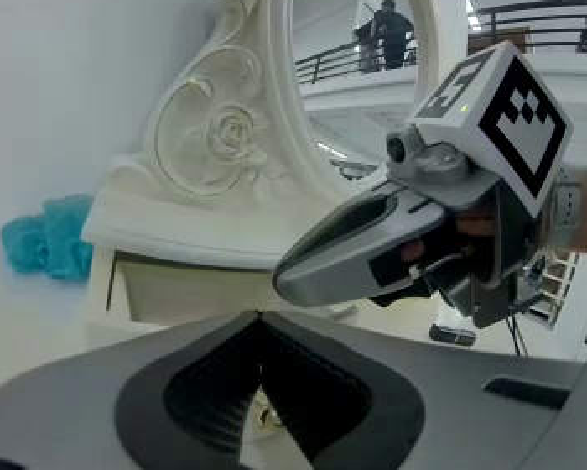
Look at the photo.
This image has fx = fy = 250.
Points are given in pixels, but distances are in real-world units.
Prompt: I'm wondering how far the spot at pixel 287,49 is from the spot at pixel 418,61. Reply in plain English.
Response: About 48 centimeters apart.

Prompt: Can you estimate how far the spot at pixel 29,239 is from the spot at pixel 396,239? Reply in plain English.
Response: Straight line: 30 centimeters.

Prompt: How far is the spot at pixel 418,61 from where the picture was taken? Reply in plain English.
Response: Estimated at 53 centimeters.

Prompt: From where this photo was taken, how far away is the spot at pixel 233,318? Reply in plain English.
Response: The camera is 11 centimeters from the spot at pixel 233,318.

